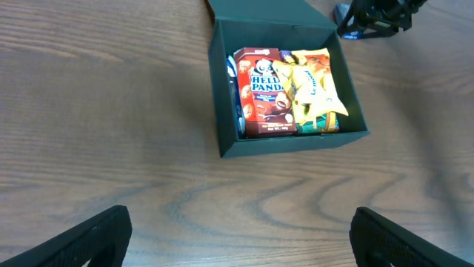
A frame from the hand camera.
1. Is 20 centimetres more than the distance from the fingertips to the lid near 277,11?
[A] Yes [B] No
B
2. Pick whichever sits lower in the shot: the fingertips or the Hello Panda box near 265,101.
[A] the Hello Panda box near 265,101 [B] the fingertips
B
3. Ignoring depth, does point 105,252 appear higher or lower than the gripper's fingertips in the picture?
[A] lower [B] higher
A
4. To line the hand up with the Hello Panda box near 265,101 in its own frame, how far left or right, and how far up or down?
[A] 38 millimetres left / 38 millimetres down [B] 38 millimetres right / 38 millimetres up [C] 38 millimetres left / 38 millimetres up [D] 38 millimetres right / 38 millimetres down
D
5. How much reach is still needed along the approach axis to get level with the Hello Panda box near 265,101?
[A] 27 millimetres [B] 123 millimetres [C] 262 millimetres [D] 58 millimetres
C
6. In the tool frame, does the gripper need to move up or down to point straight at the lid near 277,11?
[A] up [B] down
A
